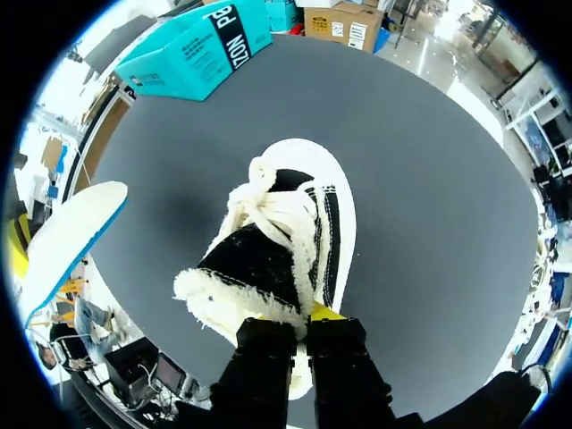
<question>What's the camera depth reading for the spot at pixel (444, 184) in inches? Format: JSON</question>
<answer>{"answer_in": 8.2}</answer>
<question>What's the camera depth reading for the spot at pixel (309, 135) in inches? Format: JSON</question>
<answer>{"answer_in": 9.0}</answer>
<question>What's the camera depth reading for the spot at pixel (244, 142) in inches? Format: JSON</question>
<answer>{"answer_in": 9.2}</answer>
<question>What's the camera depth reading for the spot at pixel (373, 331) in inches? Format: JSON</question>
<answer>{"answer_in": 7.7}</answer>
